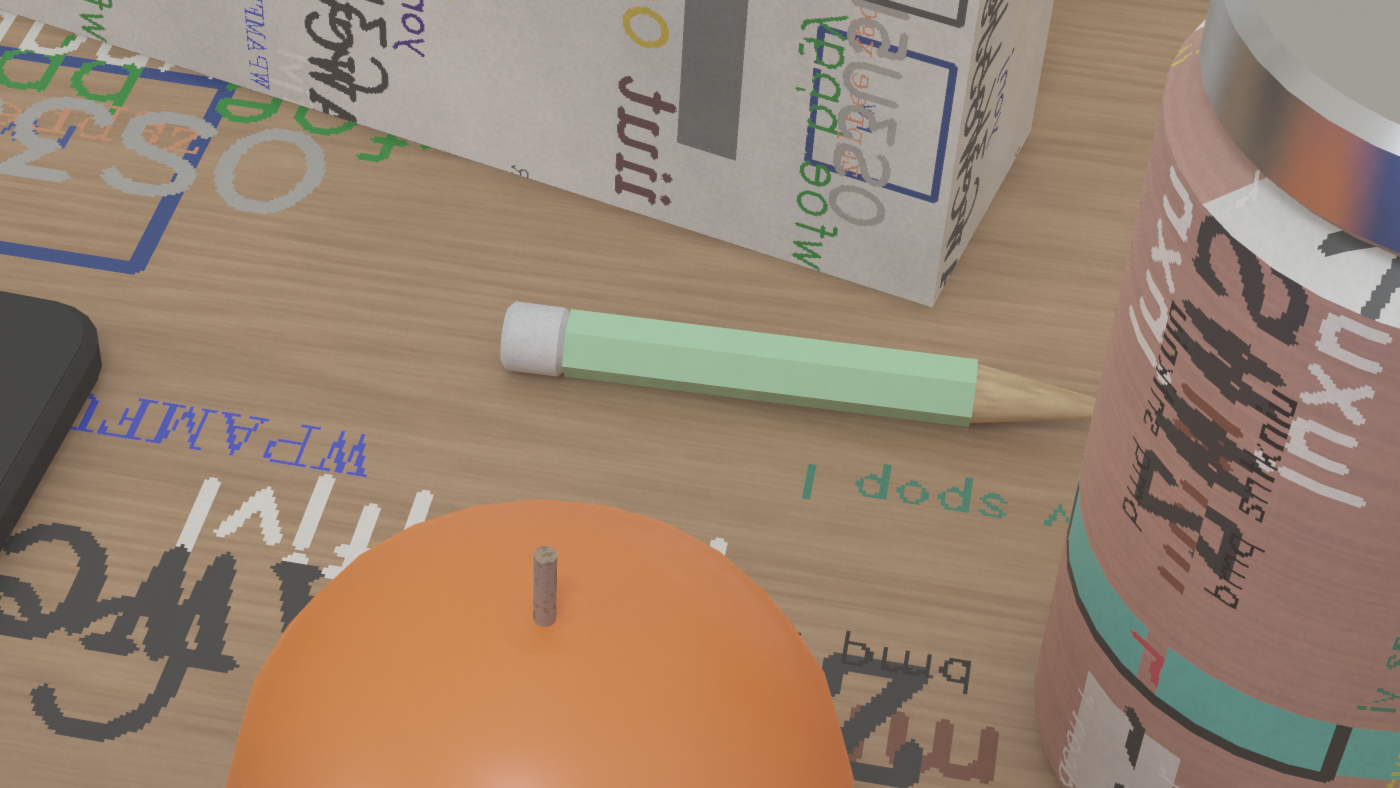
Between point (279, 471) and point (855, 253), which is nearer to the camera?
point (279, 471)

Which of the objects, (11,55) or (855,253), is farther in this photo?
(11,55)

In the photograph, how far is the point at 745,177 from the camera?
41.3 cm

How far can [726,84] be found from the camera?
402 mm

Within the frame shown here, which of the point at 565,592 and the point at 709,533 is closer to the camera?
the point at 565,592

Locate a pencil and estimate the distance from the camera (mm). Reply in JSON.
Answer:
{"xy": [776, 368], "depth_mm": 391}

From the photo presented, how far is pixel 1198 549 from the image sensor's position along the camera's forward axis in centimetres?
29.3

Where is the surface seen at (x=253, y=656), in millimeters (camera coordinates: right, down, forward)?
(-62, 37, 356)

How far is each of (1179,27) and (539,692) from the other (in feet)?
0.830

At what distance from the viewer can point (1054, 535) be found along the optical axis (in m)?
0.381

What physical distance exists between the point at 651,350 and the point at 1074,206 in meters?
0.088

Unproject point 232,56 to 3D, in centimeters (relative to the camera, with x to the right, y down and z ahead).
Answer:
(-8.1, -5.9, 44.4)

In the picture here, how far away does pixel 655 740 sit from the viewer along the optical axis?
0.882 feet

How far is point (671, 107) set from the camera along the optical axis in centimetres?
41.0

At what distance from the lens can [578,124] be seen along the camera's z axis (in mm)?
421

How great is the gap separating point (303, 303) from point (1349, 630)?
0.615ft

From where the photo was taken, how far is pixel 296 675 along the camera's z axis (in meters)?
0.281

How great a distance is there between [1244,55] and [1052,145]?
0.187 metres
